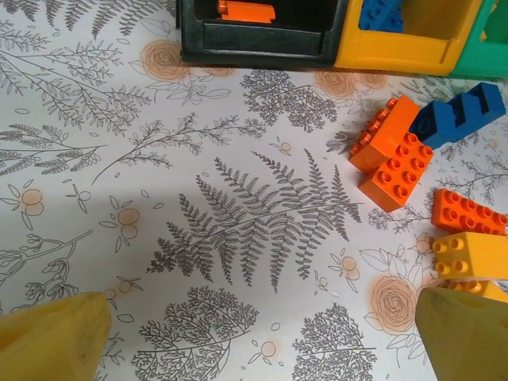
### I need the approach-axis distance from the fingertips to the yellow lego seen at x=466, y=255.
10.7 cm

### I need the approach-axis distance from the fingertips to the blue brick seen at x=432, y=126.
18.4 cm

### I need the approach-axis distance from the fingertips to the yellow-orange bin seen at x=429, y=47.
22.3 cm

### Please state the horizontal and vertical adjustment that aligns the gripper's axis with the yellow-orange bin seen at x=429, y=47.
Right by 14.7 cm, then up by 6.8 cm

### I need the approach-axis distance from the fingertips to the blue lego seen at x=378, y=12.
23.9 cm

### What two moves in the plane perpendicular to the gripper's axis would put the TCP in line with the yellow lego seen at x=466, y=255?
Right by 14.7 cm, then down by 6.5 cm

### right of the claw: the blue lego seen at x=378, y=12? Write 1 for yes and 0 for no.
1

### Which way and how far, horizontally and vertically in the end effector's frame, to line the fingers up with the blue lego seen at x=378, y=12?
Right by 10.3 cm, then up by 9.6 cm

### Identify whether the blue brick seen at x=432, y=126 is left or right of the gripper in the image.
Right

